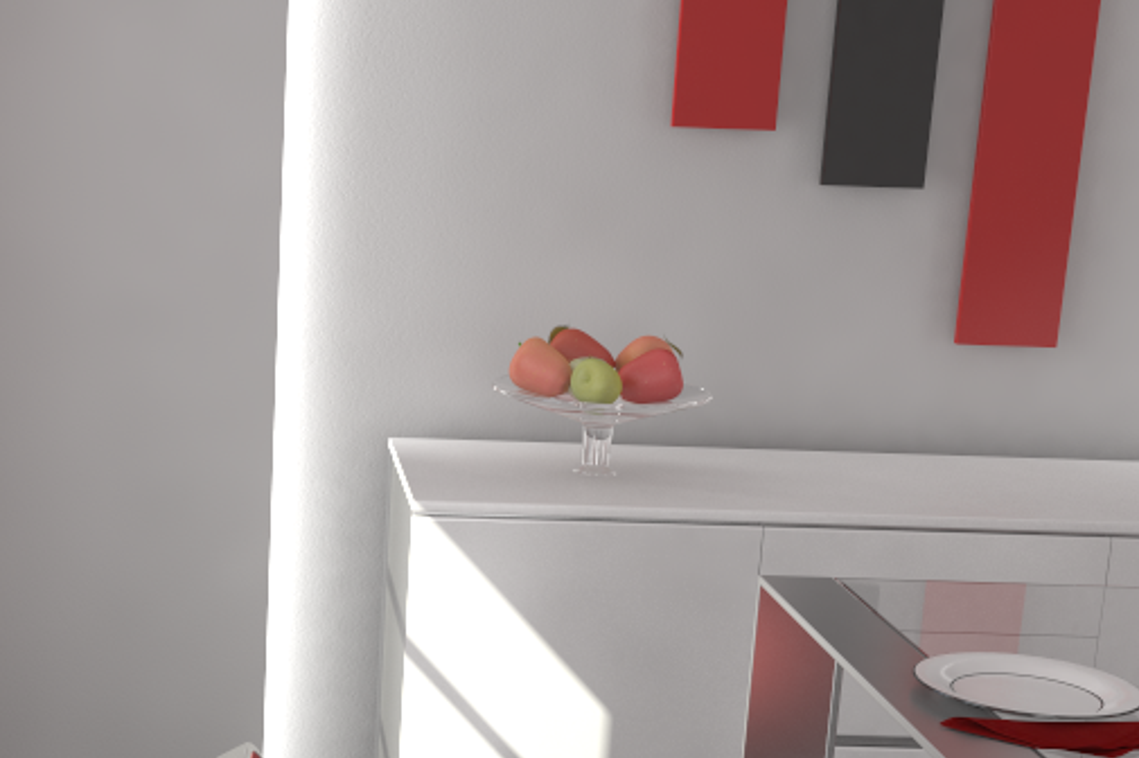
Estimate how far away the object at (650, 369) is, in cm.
359.9
